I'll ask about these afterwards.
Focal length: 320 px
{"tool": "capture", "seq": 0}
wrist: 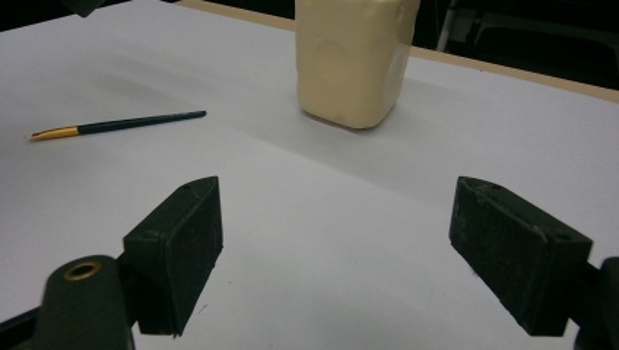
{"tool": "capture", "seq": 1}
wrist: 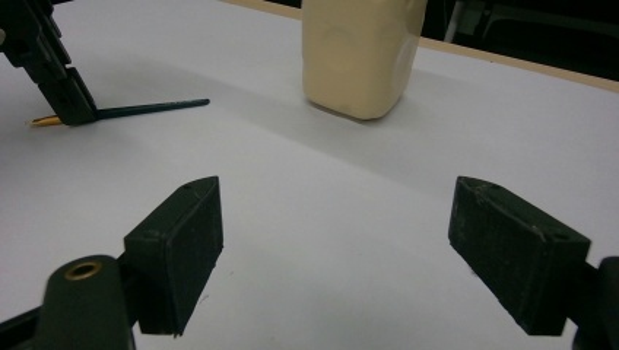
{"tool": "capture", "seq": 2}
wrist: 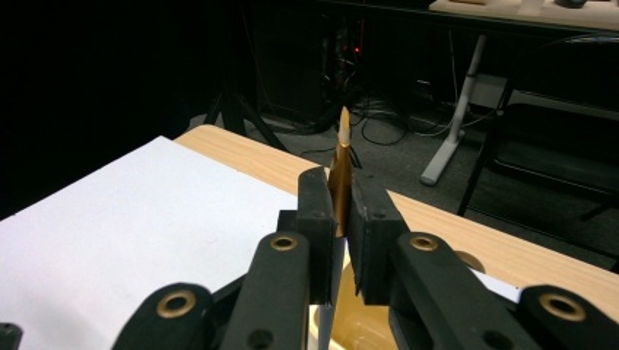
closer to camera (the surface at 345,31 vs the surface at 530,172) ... surface at 530,172
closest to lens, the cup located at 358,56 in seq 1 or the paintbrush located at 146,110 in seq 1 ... cup
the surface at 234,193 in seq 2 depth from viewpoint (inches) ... 18.5
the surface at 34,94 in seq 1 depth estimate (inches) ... 12.0
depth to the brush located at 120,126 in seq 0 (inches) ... 11.2
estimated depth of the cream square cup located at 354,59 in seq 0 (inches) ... 9.3
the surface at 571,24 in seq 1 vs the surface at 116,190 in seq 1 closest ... surface at 116,190 in seq 1
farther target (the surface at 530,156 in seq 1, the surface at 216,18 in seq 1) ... surface at 216,18 in seq 1
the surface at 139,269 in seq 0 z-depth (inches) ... 2.5
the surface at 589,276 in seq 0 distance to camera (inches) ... 2.5
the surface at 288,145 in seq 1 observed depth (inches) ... 10.1
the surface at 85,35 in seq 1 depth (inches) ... 16.1
